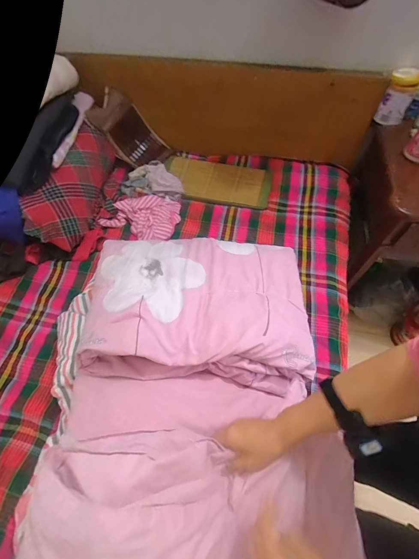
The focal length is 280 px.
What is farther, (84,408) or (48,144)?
(48,144)

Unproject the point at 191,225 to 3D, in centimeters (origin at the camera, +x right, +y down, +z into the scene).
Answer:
(-7.1, -21.3, 108.1)

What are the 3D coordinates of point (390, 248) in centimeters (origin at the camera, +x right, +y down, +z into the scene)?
(63.8, -10.8, 96.7)

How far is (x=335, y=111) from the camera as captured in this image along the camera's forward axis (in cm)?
106.2

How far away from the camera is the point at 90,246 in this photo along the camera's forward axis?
3.329 ft

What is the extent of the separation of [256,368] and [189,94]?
114.1 cm

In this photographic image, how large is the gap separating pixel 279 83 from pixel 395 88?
1.268 feet

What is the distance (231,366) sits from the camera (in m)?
0.614

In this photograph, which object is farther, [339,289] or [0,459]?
[339,289]

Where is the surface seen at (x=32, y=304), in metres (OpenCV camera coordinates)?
(-0.599, 0.084, 0.930)

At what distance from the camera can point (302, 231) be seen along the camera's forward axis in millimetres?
1037

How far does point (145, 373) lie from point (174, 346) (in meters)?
0.088

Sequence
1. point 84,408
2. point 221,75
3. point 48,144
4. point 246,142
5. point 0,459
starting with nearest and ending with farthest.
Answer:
point 84,408
point 0,459
point 48,144
point 221,75
point 246,142

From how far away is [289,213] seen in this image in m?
1.086

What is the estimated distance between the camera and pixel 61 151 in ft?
3.136

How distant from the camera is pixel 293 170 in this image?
1.154 m

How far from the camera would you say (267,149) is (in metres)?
1.409

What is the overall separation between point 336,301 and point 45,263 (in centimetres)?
102.3

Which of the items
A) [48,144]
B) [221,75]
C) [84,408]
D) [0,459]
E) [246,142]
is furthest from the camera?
[246,142]

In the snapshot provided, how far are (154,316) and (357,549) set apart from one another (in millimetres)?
558

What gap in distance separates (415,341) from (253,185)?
913mm

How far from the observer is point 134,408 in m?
0.546
